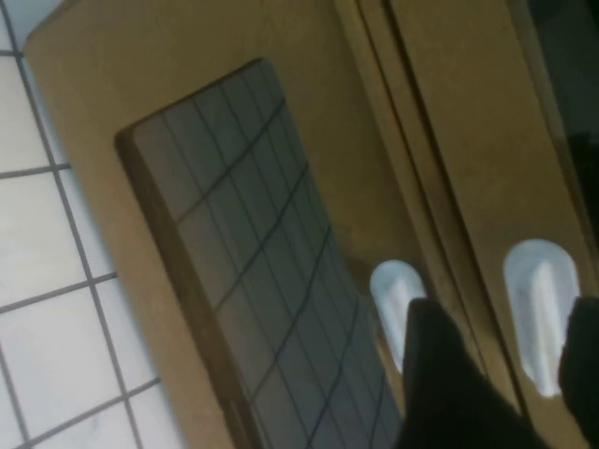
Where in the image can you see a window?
(234, 253)

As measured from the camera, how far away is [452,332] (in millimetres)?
96

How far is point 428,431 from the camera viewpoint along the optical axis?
67mm

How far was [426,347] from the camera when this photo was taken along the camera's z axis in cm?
9.2

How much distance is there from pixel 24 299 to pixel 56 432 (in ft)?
0.169

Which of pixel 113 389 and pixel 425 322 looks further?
pixel 113 389

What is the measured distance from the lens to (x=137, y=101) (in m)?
0.203

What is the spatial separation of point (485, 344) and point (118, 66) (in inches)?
6.04

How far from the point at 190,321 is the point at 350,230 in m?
0.081

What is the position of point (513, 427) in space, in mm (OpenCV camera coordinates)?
(27, 24, 68)

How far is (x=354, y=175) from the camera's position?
17.3 cm

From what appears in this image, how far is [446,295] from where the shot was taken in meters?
0.168

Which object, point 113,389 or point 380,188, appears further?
point 113,389

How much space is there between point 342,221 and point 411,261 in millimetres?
25

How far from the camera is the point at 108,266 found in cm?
24.5

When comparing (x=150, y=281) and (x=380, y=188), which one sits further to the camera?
(x=150, y=281)

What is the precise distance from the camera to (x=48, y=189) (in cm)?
23.4

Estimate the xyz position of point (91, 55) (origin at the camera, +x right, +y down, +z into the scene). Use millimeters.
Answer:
(-73, -64, 206)
